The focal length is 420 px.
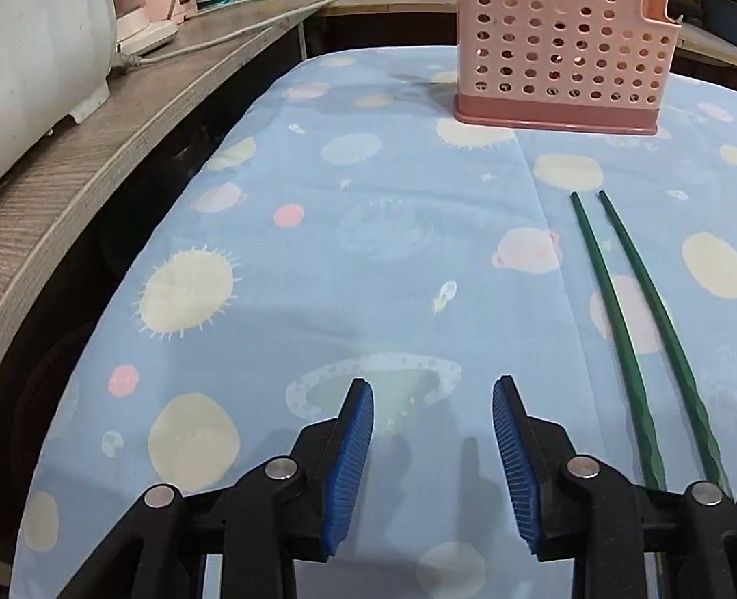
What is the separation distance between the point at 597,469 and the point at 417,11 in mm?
643

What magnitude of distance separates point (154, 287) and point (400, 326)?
151 millimetres

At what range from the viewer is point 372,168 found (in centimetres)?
27.8

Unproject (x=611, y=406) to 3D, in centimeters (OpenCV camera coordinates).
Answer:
(10.1, 4.7, 15.3)

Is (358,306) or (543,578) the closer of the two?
(543,578)

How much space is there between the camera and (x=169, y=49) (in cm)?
38.8

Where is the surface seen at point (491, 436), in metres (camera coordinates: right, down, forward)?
(0.047, 0.055, 0.156)

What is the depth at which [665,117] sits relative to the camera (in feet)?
0.995

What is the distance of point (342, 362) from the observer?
18.7cm

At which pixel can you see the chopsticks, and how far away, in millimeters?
(623, 336), 168 millimeters

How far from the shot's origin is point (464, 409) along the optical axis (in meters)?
0.165

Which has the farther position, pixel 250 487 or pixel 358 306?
pixel 358 306

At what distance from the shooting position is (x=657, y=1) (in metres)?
0.228

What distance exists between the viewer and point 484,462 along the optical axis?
0.490 ft

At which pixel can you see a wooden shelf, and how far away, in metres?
(87,155), 0.231 metres

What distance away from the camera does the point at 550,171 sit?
25.7 centimetres

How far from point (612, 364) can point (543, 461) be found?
11.3cm

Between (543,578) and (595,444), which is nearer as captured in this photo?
(543,578)

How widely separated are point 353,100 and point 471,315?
25.7 cm

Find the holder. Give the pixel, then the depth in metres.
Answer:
[559,46], 0.246 metres
